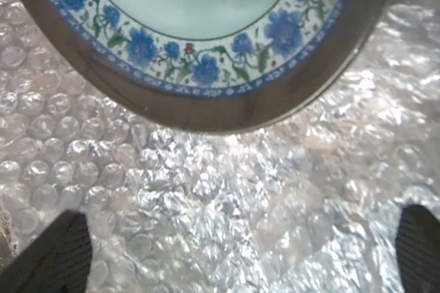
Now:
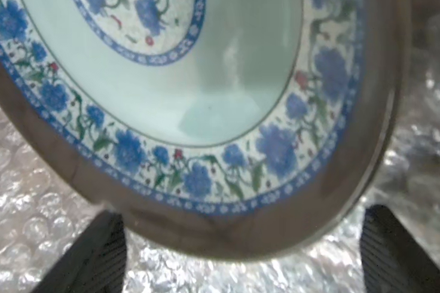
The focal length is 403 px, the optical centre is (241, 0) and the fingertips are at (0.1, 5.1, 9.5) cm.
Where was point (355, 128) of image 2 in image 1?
out of view
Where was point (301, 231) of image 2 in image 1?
[301, 96]
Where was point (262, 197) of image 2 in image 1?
[267, 75]
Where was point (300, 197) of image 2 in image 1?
[303, 66]
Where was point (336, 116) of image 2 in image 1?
out of view
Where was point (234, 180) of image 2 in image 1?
[241, 66]
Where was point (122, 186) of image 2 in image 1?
[134, 79]
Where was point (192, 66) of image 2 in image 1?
out of view
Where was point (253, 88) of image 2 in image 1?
out of view
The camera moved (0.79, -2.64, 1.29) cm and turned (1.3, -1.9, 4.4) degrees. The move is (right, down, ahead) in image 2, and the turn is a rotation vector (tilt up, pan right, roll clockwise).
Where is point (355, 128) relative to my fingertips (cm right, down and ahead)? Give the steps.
Same point in image 1: out of view, so can't triangulate
Depth by eye ≈ 8.6 cm
Right of the camera = (x − centre x) × depth ÷ focal length = (355 − 241) × 8.6 ÷ 403 = 2.4 cm
Down from the camera = (y − centre y) × depth ÷ focal length = (128 − 0) × 8.6 ÷ 403 = 2.7 cm
From the fingertips = (right, down, depth) − fingertips = (2.4, 2.7, 8.6) − (0.1, 5.1, 9.5) = (2.3, -2.4, -0.9) cm
Between the fingers? no
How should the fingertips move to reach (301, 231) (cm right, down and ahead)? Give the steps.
Same point in image 1: (301, 96)
Lens distortion: small
Without the rotation = (301, 96) rotated by (-1.3, 1.9, -4.4) degrees = (323, 101)
Parallax in y = 101 − 231 = -130 px
Pixels from centre = 101 − 0 = 101 px
Depth = (focal length × move down − pixels from centre × move ahead) ÷ parallax = (403 × (-2.64) − 101 × 1.29) ÷ (-130) = (-1063.92 − 130.29) ÷ (-130) = -1194.21 ÷ (-130) = 9.2 cm
Right of the camera ≈ 1.4 cm
Down from the camera ≈ 4.9 cm
From the fingertips = (right, down, depth) − fingertips = (1.4, 4.9, 9.2) − (0.1, 5.1, 9.5) = (1.3, -0.2, -0.3) cm
Between the fingers? yes
